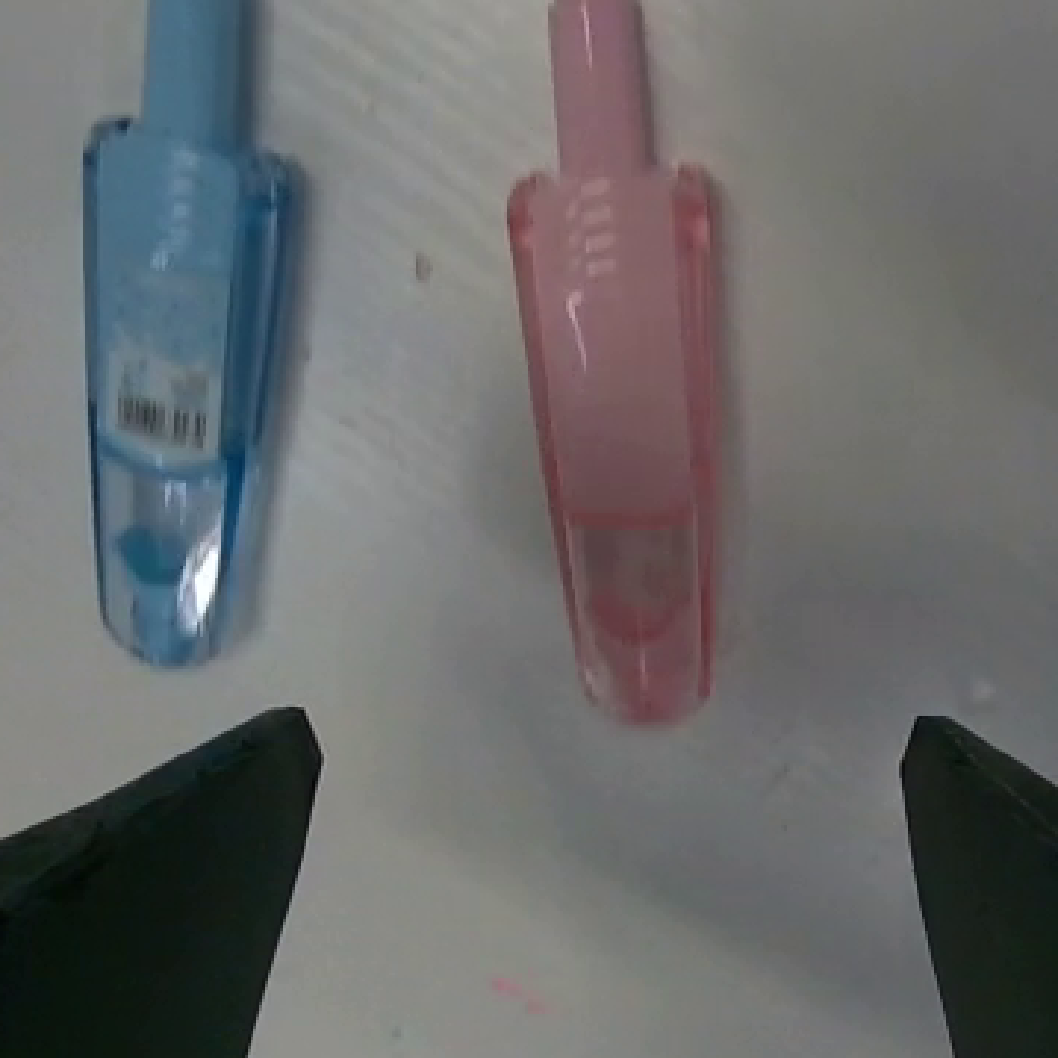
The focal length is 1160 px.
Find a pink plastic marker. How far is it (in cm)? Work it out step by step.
Position in the image: (611, 240)
Edge pixels: (523, 314), (714, 307)
Apparent span = √((714 - 523)² + (314 - 307)²) = 191 px
True span ≈ 2.6 cm
Depth = focal length · true span / apparent span = 1160 · 2.6 / 191 = 15.8 cm
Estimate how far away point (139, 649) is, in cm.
18.6
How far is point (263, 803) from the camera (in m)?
0.13
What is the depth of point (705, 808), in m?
0.20
